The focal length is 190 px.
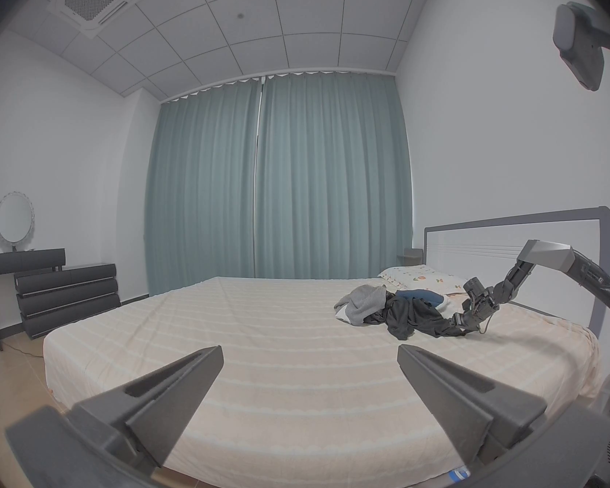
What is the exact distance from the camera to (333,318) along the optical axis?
74.7cm

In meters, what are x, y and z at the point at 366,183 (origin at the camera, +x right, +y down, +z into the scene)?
(0.643, -0.650, 1.904)

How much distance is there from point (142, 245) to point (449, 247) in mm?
3381

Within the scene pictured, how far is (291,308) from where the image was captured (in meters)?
0.865

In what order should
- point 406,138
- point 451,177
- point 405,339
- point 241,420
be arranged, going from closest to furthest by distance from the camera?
1. point 241,420
2. point 405,339
3. point 451,177
4. point 406,138

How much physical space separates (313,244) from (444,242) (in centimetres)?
120.1

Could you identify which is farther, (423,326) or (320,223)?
(320,223)

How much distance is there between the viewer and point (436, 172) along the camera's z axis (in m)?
1.377

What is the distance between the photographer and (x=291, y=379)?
0.374 metres

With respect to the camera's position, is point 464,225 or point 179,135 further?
point 179,135

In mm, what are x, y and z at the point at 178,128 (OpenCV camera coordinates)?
(-1711, -1592, 2068)

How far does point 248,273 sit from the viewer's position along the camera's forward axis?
1.981 meters

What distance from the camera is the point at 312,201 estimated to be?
6.368ft

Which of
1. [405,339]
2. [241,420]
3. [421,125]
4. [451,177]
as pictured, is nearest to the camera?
[241,420]

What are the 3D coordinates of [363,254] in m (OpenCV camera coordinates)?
(0.609, 0.105, 1.909)

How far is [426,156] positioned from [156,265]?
334.0 cm

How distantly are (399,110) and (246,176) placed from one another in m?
1.961

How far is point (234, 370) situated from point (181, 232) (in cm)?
217.2

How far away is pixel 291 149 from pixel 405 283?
5.679 ft

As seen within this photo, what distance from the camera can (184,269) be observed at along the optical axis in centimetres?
205.4

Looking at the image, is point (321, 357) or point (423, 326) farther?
point (423, 326)

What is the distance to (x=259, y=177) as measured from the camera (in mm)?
1978

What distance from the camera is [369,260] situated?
75.51 inches
